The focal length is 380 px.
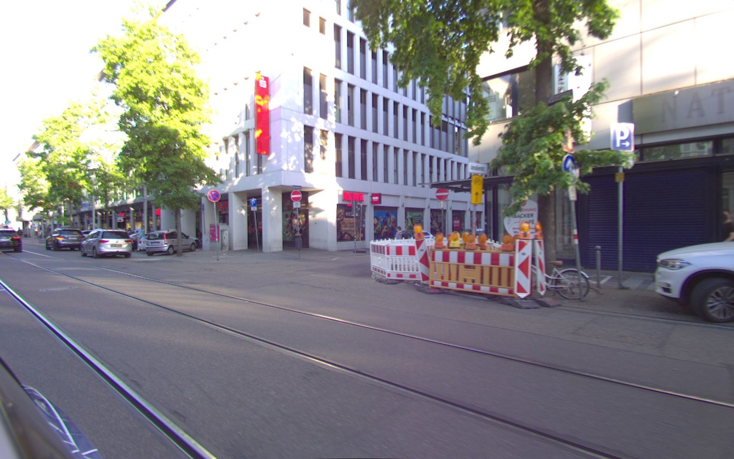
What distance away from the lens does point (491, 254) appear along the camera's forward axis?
8.07 meters

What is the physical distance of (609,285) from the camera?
892cm

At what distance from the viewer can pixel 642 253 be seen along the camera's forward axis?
11.1m

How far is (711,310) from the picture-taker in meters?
6.01

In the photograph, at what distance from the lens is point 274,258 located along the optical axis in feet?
66.2

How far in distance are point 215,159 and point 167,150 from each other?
5.08 meters

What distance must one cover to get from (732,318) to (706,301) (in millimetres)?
435

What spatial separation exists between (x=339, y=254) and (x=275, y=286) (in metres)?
13.1

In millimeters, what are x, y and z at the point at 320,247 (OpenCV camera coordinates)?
(-2644, 1219, 24521)

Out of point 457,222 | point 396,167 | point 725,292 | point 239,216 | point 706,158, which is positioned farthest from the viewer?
point 457,222

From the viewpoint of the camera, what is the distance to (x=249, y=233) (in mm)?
29711

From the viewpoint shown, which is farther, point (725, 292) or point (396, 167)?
point (396, 167)

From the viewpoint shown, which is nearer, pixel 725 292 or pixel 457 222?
pixel 725 292

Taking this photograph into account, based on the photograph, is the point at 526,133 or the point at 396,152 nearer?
the point at 526,133

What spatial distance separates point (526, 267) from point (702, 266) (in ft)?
8.54

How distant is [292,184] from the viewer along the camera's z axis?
870 inches

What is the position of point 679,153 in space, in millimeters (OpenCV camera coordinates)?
(8710, -1986, 10431)

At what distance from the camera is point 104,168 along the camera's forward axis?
3275 cm

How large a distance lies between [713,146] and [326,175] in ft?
60.6

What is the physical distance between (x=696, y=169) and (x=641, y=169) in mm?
1207

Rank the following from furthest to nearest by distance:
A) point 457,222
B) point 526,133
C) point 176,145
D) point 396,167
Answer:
point 457,222 → point 396,167 → point 176,145 → point 526,133

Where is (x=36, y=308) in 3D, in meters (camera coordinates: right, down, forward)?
(-6.17, 1.48, 7.24)

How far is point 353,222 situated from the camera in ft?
86.4
